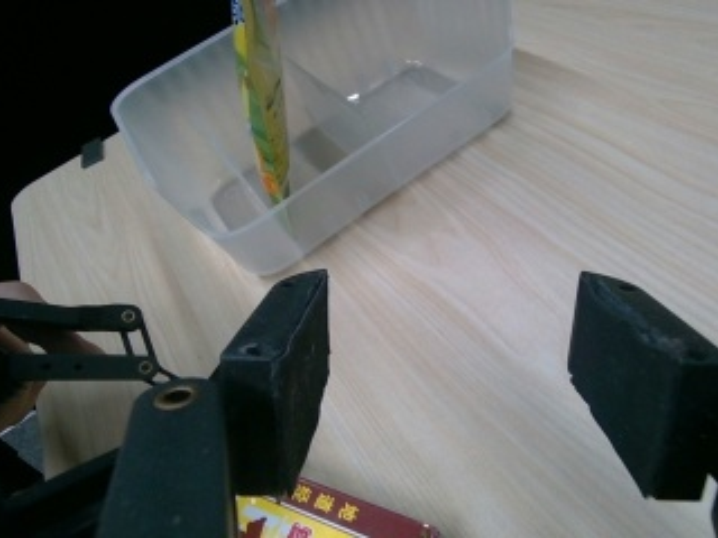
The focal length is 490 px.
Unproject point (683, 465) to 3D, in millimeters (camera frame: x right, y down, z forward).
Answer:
(48, 29, 68)

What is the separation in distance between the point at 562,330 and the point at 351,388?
106 mm

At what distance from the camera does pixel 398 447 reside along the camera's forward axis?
21.8cm

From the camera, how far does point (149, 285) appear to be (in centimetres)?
34.9

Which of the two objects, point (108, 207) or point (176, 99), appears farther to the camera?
point (108, 207)

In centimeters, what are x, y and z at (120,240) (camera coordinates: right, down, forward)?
(-18.4, -2.2, 39.5)

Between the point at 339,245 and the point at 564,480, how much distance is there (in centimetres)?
18.4

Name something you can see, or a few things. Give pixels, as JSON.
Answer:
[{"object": "clear plastic tub", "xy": [321, 146]}]

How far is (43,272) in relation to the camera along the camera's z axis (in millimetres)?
402

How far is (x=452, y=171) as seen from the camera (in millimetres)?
318

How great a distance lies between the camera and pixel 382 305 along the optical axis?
0.270m

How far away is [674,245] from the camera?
230 mm

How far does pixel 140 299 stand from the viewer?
343 mm

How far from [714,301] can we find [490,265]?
0.106m

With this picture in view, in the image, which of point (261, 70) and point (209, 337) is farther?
point (209, 337)

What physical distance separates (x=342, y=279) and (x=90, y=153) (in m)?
0.353

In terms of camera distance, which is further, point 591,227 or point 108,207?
point 108,207

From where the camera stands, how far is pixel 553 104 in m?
0.326
